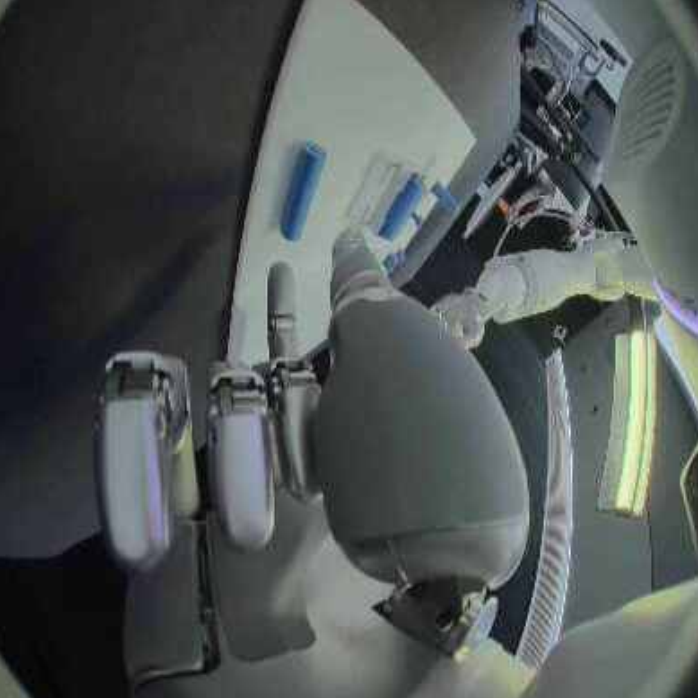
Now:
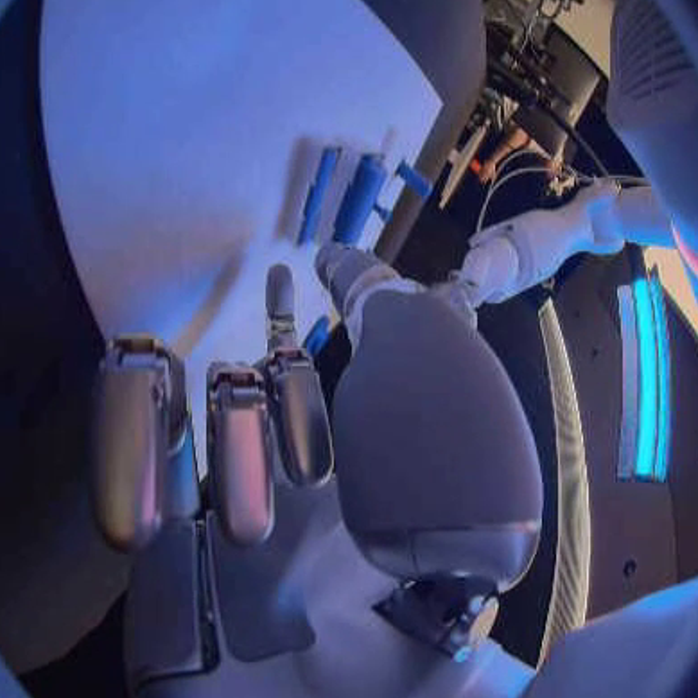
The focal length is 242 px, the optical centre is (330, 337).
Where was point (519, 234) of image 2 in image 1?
[529, 265]
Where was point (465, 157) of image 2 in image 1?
[494, 193]
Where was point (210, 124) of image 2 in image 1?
[338, 128]
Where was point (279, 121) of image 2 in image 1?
[369, 136]
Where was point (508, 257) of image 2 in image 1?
[517, 283]
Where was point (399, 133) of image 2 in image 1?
[438, 158]
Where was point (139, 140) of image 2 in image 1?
[307, 122]
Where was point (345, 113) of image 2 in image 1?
[405, 140]
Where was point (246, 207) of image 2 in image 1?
[338, 184]
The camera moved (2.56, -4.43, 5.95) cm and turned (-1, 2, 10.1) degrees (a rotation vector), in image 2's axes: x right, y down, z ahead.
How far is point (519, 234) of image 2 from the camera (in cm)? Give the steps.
Match in image 1: (529, 265)
Lens distortion: too large to triangulate
Depth: about 37.4 cm
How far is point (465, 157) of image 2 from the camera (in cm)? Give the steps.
Match in image 1: (494, 193)
Lens distortion: too large to triangulate
Depth: about 126.7 cm
